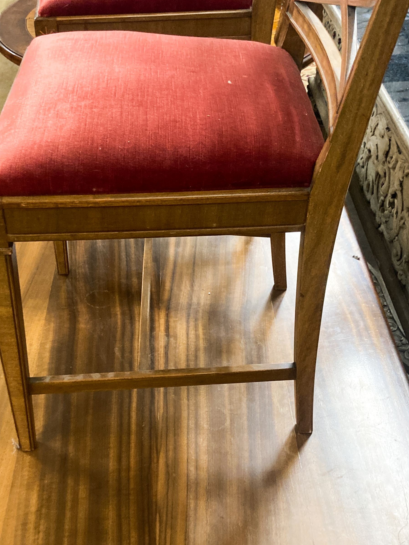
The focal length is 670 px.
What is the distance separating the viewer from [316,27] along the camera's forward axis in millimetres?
979

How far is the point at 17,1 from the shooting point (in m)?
2.84

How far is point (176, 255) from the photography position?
4.71ft

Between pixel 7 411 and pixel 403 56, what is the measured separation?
4.50ft

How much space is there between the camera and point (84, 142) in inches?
30.6

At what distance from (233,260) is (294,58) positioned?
43 centimetres

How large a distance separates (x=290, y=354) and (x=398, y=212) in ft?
1.60

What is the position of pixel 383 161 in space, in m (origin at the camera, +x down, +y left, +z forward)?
(-0.26, -0.41, 1.62)

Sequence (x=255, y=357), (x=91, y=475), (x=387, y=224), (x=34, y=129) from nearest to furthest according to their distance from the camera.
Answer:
(x=34, y=129)
(x=91, y=475)
(x=255, y=357)
(x=387, y=224)

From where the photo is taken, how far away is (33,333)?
4.02 ft

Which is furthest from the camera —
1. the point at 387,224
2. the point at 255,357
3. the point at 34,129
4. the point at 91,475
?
the point at 387,224

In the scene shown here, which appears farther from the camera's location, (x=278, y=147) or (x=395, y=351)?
(x=395, y=351)

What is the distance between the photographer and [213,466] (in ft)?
3.36

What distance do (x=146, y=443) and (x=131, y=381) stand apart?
0.56ft

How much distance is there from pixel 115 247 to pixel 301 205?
697mm

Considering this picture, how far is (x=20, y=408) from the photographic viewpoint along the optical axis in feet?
3.15

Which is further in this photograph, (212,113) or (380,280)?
(380,280)

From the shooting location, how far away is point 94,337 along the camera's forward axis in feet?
4.03

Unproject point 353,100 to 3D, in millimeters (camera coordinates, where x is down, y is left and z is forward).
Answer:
(-194, -168, 791)

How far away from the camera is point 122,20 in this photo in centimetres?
124

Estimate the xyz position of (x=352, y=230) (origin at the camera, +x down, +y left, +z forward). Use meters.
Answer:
(-0.09, -0.32, 1.49)

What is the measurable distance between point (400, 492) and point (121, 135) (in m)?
0.66

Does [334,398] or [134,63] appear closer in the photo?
[134,63]
